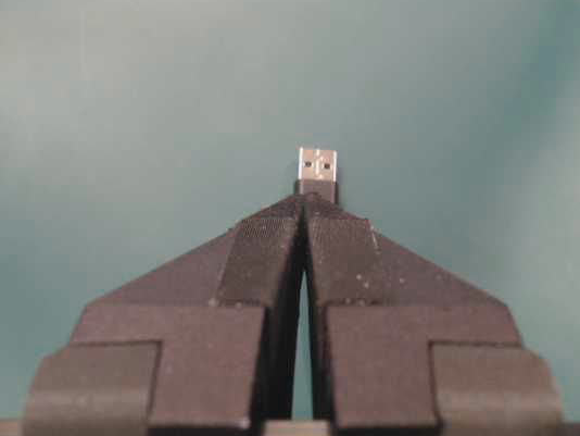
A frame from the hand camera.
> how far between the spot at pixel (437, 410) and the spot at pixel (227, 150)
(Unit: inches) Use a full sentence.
The spot at pixel (227, 150) lies at a distance from the spot at pixel (437, 410) of about 6.8 in.
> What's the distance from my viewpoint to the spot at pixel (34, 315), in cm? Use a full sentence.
From the lens, the spot at pixel (34, 315) is about 20.1 cm away.
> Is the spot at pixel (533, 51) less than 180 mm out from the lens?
No.
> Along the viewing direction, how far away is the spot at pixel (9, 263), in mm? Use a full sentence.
The distance from the camera to the spot at pixel (9, 263) is 210 mm.
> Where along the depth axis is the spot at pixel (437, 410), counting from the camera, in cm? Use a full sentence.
The spot at pixel (437, 410) has a depth from the camera of 7.2 cm.
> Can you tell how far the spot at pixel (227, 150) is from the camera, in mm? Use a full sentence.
Seen from the camera, the spot at pixel (227, 150) lies at a depth of 235 mm.
